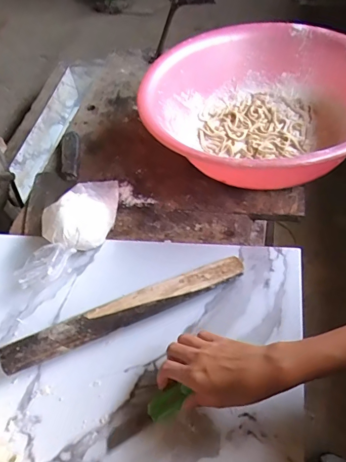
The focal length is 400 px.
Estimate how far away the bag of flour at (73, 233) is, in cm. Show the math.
Edge pixels: (15, 273), (118, 193)
True size ≈ 19.2 cm
Apparent size = √((118 − 15)² + (273 − 193)²) = 130 px
Depth = focal length × true size ÷ apparent size = 400 × 19.2 ÷ 130 = 59.1 cm
